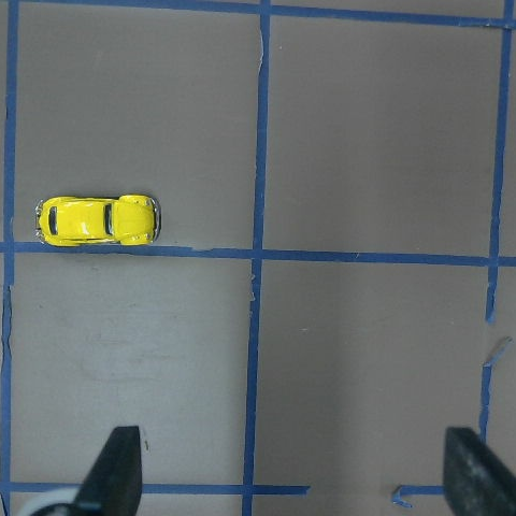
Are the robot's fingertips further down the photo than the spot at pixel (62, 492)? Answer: No.
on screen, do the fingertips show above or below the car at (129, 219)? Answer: Below.
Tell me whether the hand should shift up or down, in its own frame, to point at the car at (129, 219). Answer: up
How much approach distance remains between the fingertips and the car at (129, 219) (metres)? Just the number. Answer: 0.306
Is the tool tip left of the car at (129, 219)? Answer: No.
